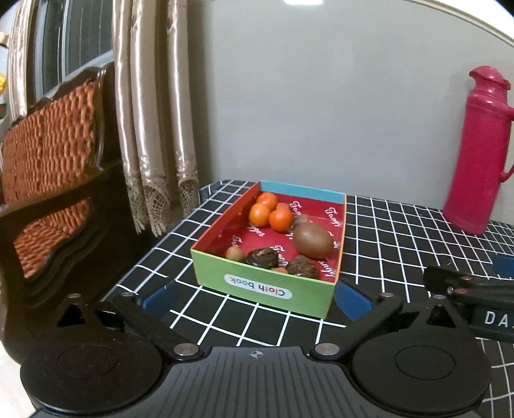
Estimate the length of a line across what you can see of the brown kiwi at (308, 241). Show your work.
Physical span: about 5.7 cm
Opposite edges: (293, 241), (333, 241)
Span in pixels = 333 - 293 = 40 px
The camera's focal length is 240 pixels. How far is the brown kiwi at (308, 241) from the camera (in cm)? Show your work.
Distance from the camera = focal length * physical span / span in pixels = 240 * 5.7 / 40 = 34.2 cm
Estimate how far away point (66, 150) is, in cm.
61.1
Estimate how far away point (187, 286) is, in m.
0.298
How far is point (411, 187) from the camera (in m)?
0.514
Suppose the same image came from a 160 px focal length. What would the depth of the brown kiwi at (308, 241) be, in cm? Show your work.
Distance from the camera = focal length * physical span / span in pixels = 160 * 5.7 / 40 = 22.8 cm
